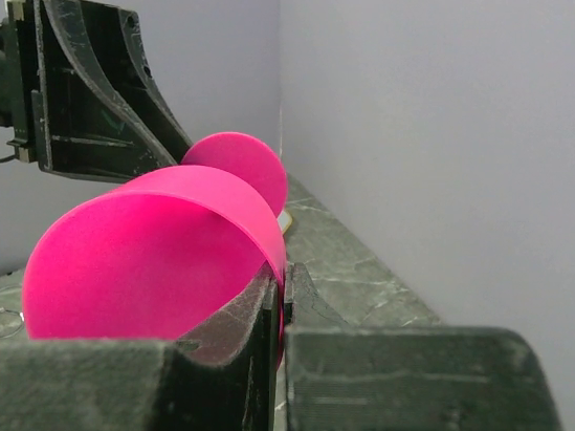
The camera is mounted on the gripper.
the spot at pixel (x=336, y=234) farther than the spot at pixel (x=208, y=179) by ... 77.1 centimeters
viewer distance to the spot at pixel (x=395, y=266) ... 84.3 centimeters
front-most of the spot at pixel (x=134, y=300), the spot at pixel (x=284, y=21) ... The spot at pixel (x=134, y=300)
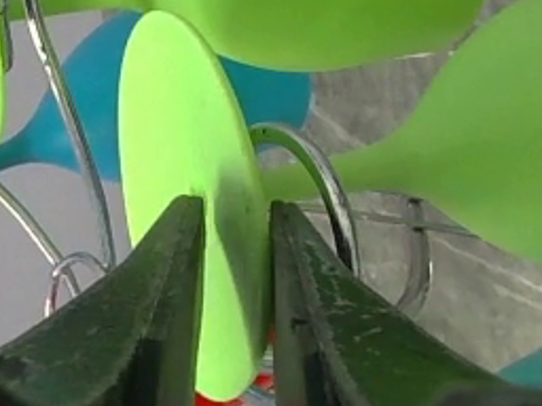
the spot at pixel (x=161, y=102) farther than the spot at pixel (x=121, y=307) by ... 7.0 centimeters
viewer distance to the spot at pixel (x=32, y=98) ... 73.9 centimeters
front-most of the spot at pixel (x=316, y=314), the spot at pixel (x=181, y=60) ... The spot at pixel (x=316, y=314)
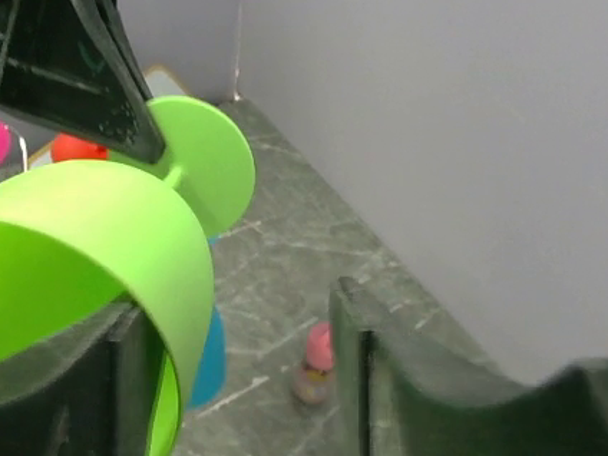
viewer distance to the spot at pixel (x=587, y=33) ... 51.2 centimeters
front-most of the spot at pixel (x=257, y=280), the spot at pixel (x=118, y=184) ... The spot at pixel (x=118, y=184)
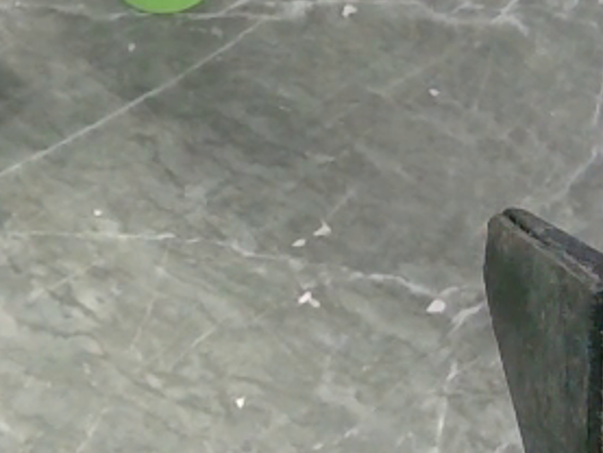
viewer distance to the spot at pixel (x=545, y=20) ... 55.6 centimeters
